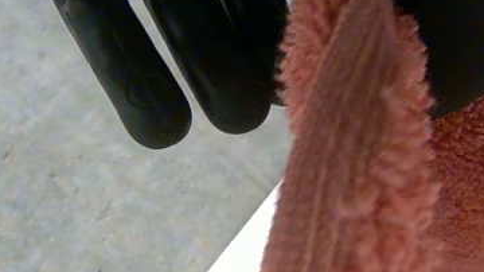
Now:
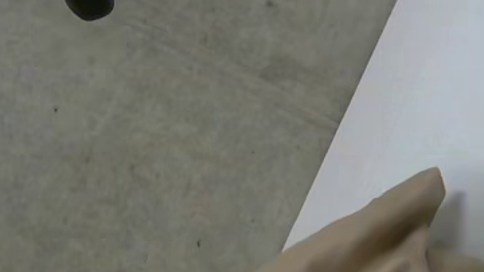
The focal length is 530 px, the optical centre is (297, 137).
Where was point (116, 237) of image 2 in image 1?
[11, 245]
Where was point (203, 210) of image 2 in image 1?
[114, 239]
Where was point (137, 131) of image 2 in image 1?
[70, 139]
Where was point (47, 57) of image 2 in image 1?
out of view
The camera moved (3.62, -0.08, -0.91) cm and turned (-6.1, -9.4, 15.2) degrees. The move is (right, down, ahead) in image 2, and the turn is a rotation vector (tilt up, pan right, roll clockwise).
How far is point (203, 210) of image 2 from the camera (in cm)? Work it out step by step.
Match in image 1: (114, 239)
Lens distortion: small
Without the rotation = (114, 239) rotated by (6.1, 9.4, -15.2) degrees = (232, 210)
Disparity in x = 232 - 203 = 29 px
Pixels from centre = 232 - 297 = -65 px
Depth = (focal length * move right - pixels from centre * move ahead) / disparity = (530 * 3.62 - (-65) * (-0.91)) / 29 = (1918.6 - 59.15) / 29 = 1859.45 / 29 = 64.1 cm
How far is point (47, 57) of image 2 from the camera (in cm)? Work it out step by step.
Match in image 1: out of view, so can't triangulate
Depth by eye ~ 60.3 cm
